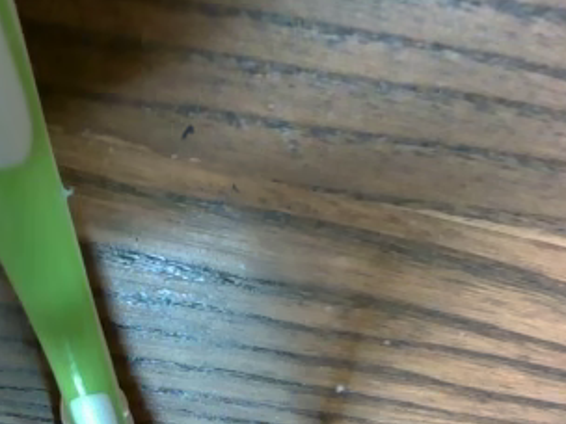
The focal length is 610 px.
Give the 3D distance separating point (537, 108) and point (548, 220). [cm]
1.6 cm
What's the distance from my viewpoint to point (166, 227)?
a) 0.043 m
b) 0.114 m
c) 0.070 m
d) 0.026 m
c) 0.070 m
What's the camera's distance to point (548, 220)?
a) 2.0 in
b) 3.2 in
b) 3.2 in
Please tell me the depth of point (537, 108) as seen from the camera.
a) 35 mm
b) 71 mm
b) 71 mm
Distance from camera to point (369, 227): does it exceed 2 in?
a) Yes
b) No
a) Yes
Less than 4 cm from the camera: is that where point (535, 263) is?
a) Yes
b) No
b) No
